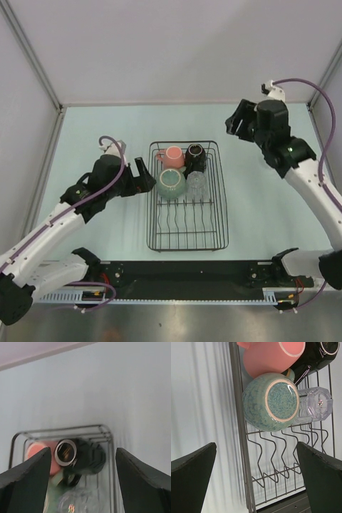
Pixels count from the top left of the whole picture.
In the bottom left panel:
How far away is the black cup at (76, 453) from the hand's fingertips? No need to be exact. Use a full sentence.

The black cup at (76, 453) lies roughly 0.18 meters from the fingertips.

